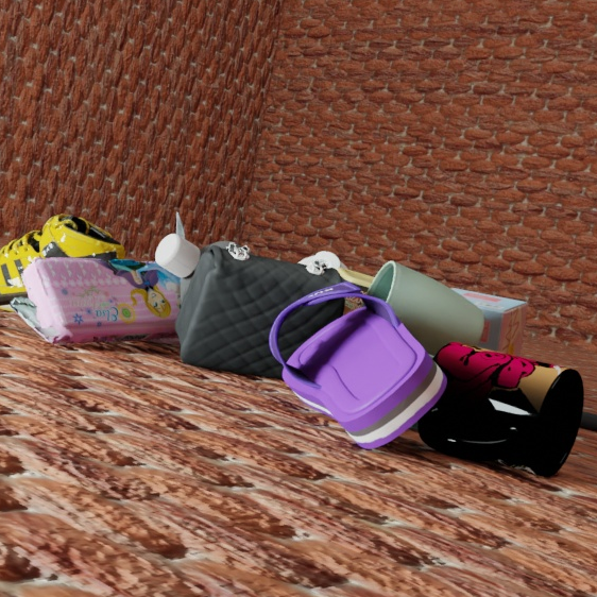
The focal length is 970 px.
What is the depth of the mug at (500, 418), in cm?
72.8
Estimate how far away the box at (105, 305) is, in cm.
101.2
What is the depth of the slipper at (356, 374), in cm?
78.6
